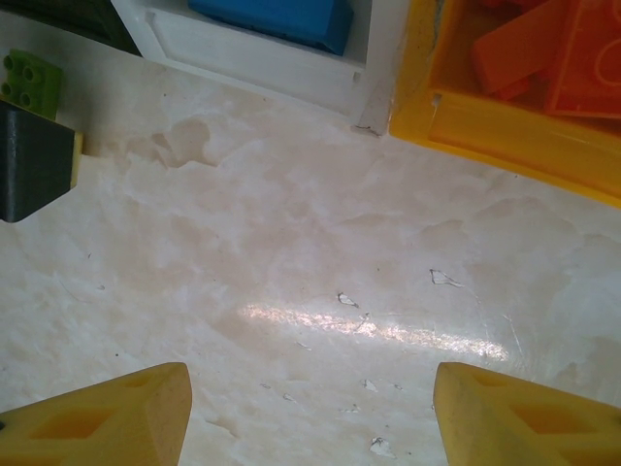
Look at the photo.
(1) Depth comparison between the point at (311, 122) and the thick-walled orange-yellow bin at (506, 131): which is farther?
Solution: The point at (311, 122).
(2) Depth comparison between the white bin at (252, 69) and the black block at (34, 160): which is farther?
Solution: The black block.
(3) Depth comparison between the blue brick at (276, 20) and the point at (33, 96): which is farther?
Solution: The point at (33, 96).
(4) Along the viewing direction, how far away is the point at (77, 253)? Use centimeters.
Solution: 27.2 centimeters.
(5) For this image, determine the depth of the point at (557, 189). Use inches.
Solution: 6.6 inches.
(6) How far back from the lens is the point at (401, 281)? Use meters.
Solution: 0.200 meters.
